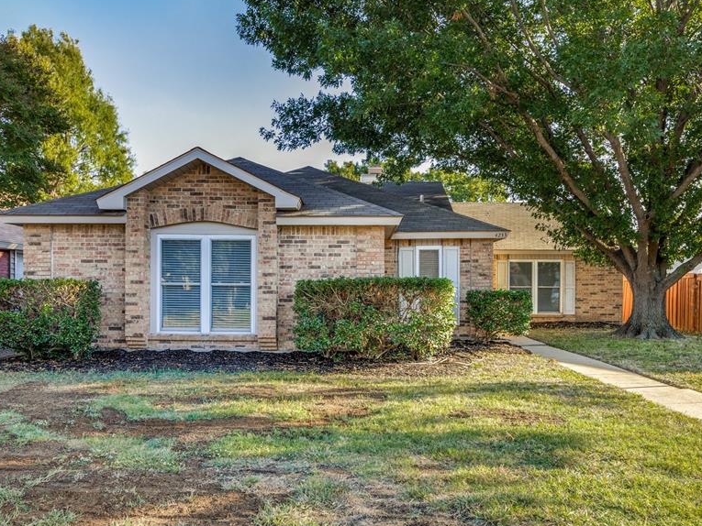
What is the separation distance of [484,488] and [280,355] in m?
6.87

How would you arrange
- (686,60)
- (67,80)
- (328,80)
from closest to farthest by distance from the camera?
(686,60), (328,80), (67,80)

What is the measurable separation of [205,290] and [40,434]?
5.46 meters

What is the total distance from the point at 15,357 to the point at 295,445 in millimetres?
7744

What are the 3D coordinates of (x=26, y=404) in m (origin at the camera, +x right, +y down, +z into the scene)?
(-3.99, 1.74, 6.60)

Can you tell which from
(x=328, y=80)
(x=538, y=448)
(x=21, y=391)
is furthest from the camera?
(x=328, y=80)

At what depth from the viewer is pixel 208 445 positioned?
5.00m

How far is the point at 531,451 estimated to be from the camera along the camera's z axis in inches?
191

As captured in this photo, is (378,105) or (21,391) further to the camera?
(378,105)

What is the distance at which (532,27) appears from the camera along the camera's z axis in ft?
39.6

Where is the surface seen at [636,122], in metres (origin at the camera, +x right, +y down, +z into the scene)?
(5.20, -2.57, 9.97)

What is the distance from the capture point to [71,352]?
32.5ft

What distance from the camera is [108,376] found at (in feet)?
28.0

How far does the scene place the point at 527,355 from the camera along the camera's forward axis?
11206 millimetres

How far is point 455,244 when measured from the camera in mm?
14087

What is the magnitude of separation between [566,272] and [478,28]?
1017 cm

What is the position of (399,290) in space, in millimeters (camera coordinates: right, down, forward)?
(864, 482, 9702)

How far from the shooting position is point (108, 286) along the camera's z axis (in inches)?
429

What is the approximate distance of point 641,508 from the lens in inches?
143

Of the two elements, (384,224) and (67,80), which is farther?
(67,80)

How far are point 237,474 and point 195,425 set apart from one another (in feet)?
5.29

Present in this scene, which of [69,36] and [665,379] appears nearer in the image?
[665,379]

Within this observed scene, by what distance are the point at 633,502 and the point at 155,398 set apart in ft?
18.2
